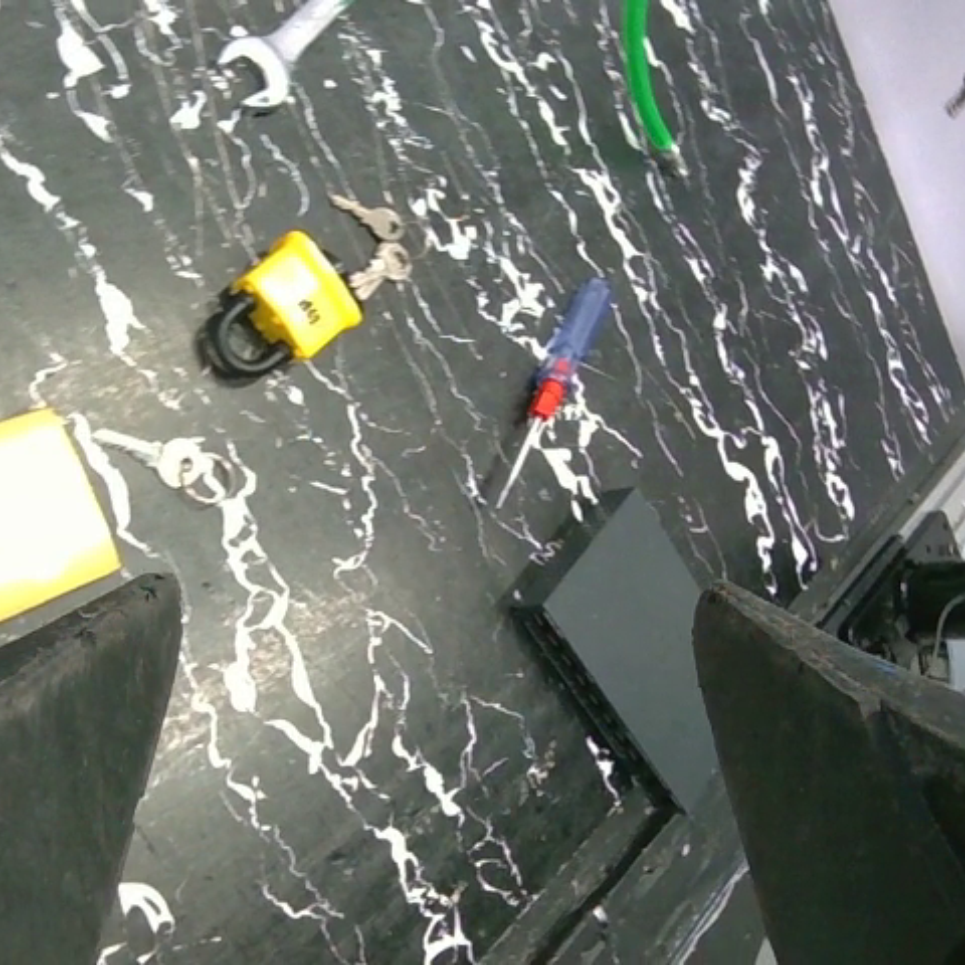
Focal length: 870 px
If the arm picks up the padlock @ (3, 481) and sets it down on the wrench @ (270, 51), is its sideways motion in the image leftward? No
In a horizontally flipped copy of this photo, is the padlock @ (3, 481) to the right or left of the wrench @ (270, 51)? Right
